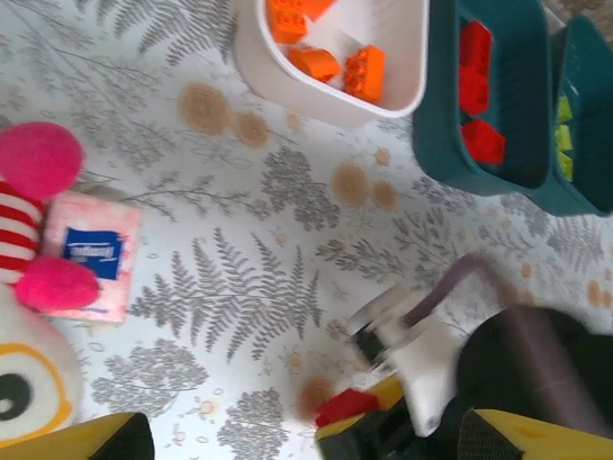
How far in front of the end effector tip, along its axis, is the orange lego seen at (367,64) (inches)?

14.0 in ahead.

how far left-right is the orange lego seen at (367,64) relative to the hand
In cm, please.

Around 5.8 cm to the right.

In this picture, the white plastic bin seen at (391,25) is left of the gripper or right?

right

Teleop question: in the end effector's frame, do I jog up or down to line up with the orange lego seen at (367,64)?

In the end effector's frame, pointing straight at the orange lego seen at (367,64) requires the gripper to move up.

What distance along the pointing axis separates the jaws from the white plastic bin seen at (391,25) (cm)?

40.5 cm in the pointing direction.

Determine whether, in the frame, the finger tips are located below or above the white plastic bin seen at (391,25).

In the frame, the finger tips are below the white plastic bin seen at (391,25).

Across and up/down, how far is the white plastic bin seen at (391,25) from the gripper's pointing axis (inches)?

It's 3.4 in to the right and 4.0 in up in the gripper's frame.

